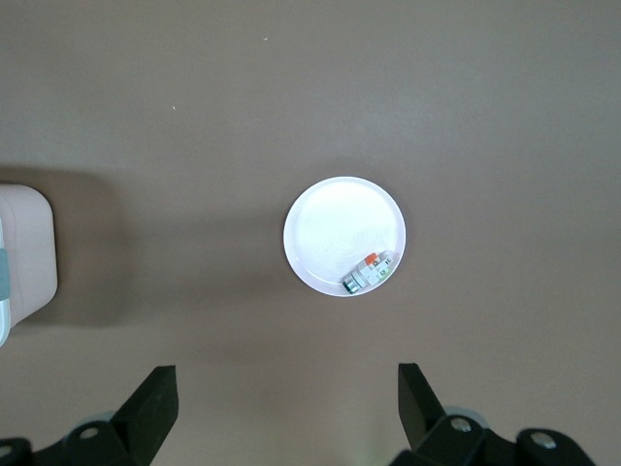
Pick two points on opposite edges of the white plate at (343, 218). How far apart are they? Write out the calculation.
Physical size ≈ 18.4 cm
Edges: (283, 236), (405, 236)
Apparent size = 405 - 283 = 122 px
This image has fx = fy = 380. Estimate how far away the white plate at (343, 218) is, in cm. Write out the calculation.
Distance from the camera = focal length × physical size / apparent size = 380 × 18.4 / 122 = 57.3 cm
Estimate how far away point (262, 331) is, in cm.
61.5
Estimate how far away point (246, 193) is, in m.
0.576
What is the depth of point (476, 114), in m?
0.548
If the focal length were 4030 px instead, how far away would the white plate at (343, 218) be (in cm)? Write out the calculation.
Distance from the camera = focal length × physical size / apparent size = 4030 × 18.4 / 122 = 607.8 cm
